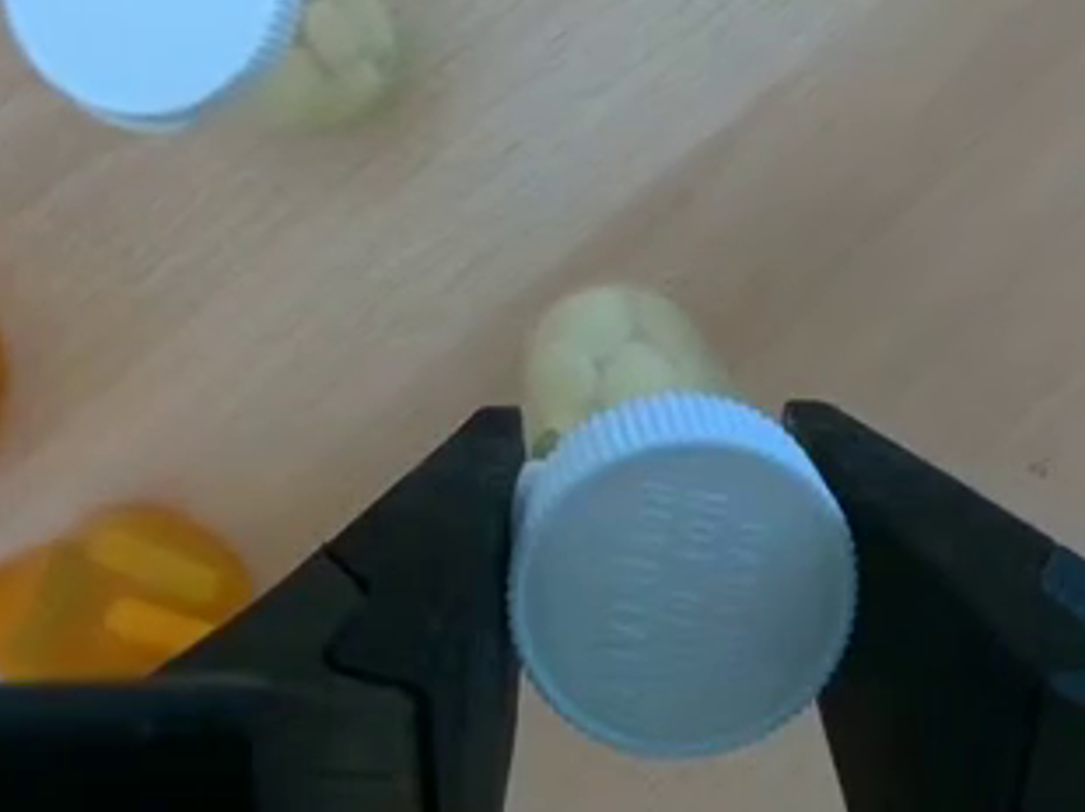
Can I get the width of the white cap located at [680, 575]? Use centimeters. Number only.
2.5

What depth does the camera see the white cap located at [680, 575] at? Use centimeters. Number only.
8.1

